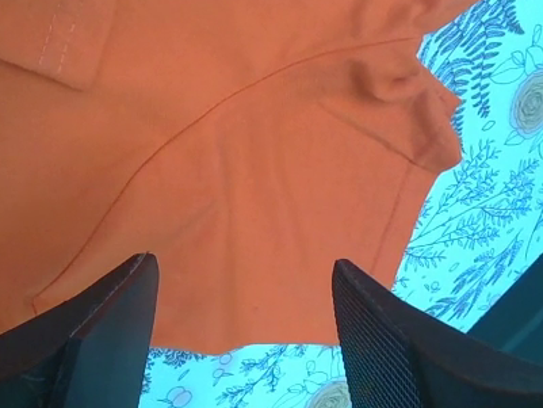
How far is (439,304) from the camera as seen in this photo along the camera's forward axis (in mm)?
342

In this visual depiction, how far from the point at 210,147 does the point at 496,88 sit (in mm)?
165

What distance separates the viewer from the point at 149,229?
222mm

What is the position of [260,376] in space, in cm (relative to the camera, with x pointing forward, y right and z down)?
(29.1, -0.6, 9.4)

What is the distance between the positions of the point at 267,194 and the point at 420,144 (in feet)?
0.29

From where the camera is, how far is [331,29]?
227mm

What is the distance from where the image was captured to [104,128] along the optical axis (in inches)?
7.75

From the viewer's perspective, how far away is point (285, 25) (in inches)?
8.49

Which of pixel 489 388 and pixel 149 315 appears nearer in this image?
pixel 489 388

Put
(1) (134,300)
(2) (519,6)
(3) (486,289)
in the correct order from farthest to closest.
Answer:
(3) (486,289) > (2) (519,6) > (1) (134,300)

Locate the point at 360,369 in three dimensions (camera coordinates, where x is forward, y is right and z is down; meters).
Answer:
(0.110, 0.018, 0.034)

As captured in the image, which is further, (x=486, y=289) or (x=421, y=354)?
(x=486, y=289)

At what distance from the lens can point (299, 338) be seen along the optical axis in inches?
11.48

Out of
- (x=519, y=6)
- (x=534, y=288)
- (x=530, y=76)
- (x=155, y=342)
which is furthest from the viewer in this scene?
(x=534, y=288)

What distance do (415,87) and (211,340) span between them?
159mm

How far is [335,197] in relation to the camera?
10.41 inches

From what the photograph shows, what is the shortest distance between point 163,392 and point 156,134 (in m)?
0.13

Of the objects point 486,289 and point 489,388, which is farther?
point 486,289

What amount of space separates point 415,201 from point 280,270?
8.5 centimetres

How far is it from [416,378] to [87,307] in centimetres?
6.2

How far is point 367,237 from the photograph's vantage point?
0.941ft

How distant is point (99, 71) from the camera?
18.8 cm

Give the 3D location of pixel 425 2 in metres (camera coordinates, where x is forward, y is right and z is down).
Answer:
(0.245, 0.070, -0.092)
